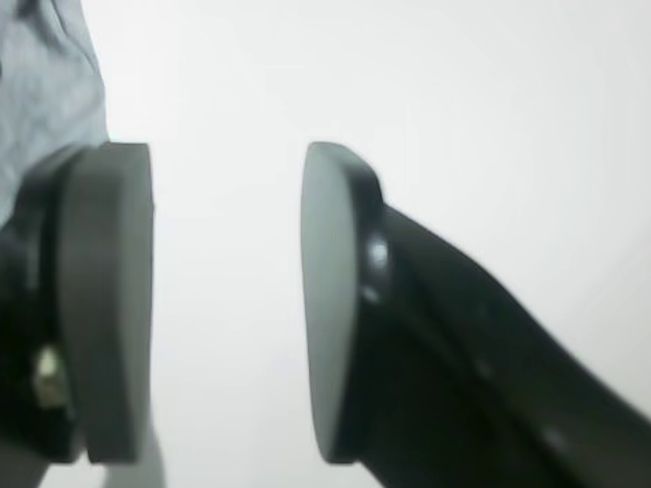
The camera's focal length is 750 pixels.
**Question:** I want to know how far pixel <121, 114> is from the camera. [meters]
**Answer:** Roughly 0.215 m from the viewpoint.

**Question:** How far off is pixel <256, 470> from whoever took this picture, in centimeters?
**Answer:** The camera is 23.2 cm from pixel <256, 470>.

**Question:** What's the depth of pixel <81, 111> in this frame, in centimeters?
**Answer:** Pixel <81, 111> sits about 20.5 cm away.

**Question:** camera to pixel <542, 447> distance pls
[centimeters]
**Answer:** About 6.2 cm.

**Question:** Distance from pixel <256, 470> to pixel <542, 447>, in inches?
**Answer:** Just about 7.2 in.

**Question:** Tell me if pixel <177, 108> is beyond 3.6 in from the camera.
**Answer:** yes

